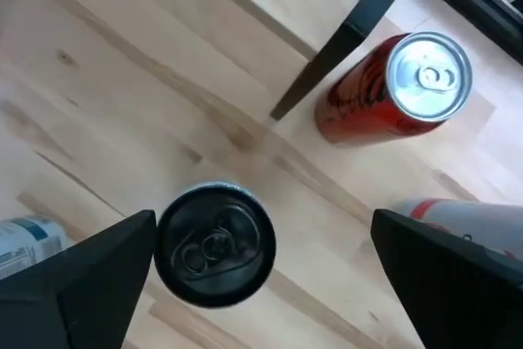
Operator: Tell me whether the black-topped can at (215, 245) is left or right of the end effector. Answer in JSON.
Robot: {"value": "left"}
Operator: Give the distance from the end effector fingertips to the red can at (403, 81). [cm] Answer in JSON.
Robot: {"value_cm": 13.3}
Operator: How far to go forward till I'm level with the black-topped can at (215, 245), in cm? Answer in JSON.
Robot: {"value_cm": 2.4}
